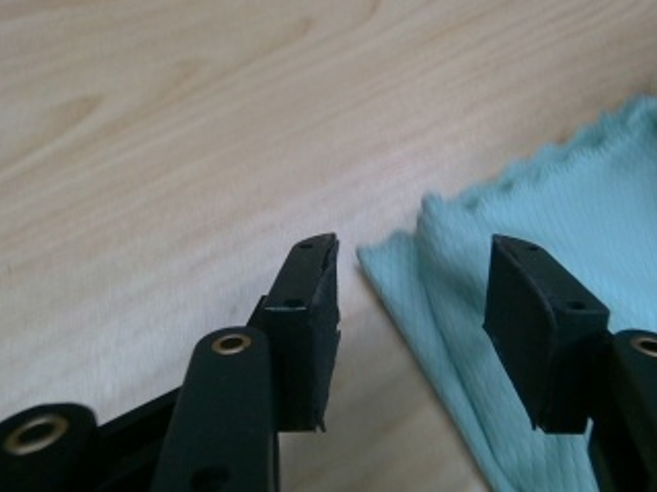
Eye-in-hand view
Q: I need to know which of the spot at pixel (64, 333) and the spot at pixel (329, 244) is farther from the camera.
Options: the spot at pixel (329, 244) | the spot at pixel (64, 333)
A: the spot at pixel (64, 333)
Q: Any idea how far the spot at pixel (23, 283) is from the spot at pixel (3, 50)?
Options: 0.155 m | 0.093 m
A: 0.093 m
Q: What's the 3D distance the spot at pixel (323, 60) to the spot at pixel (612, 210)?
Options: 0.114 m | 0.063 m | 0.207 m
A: 0.114 m
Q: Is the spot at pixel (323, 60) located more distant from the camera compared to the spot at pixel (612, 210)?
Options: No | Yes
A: Yes
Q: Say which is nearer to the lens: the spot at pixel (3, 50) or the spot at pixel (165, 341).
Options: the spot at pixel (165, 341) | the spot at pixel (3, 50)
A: the spot at pixel (165, 341)
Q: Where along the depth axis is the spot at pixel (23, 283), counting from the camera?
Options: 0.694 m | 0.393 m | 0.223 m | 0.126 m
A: 0.126 m
